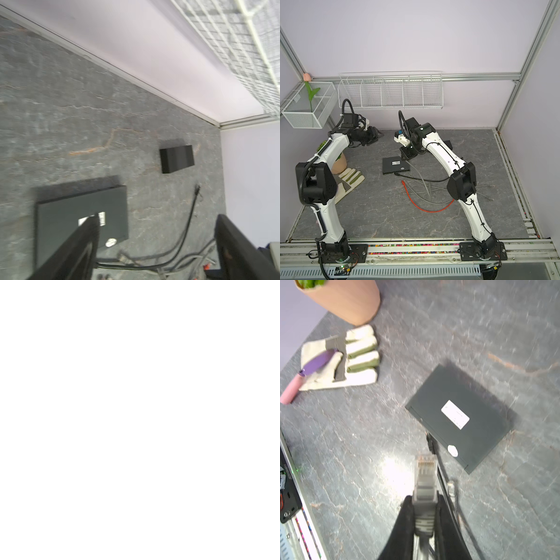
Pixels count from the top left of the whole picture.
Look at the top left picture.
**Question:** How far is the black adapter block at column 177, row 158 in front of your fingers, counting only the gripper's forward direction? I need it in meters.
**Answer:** 0.342 meters

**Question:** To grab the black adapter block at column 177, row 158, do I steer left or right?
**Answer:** right

